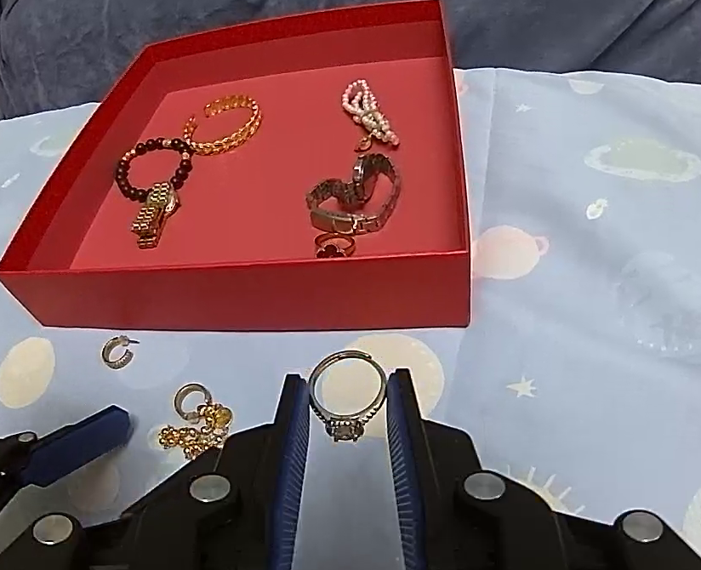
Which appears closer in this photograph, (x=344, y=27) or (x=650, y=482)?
(x=650, y=482)

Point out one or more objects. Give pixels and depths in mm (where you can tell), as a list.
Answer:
- silver ring [347, 393]
- small ring [334, 243]
- red tray [244, 296]: 221 mm

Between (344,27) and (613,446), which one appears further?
(344,27)

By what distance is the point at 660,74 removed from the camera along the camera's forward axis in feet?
2.108

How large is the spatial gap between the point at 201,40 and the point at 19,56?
2.946ft

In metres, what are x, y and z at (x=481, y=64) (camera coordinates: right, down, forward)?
(0.198, -0.330, 0.723)

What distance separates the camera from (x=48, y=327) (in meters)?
0.270

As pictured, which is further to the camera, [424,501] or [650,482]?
[650,482]

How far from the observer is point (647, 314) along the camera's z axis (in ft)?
0.674

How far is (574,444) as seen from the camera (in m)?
0.182

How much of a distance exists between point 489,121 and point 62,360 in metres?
0.286

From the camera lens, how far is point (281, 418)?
4.15 inches

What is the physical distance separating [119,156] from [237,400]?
0.223 meters

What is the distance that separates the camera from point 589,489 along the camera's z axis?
0.170 meters

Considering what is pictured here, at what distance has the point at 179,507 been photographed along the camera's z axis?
2.95 inches

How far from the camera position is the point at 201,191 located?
0.316 metres

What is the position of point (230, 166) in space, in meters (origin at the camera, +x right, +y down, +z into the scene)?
(-0.077, -0.076, 0.327)

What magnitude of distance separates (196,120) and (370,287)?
24.0cm
